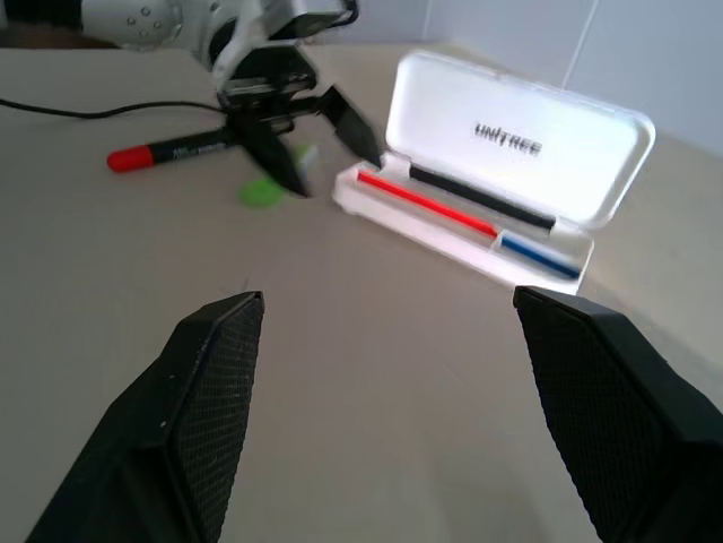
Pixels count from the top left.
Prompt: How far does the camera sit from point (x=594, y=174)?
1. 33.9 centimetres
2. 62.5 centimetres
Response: 1

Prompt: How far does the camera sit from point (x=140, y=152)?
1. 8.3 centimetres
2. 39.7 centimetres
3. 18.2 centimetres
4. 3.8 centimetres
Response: 2

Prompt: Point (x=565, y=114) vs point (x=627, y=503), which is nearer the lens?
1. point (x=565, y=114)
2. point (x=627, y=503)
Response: 2

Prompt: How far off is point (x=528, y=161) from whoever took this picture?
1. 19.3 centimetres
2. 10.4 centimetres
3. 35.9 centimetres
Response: 3

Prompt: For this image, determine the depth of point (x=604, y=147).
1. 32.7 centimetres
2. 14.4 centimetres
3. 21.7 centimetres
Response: 1

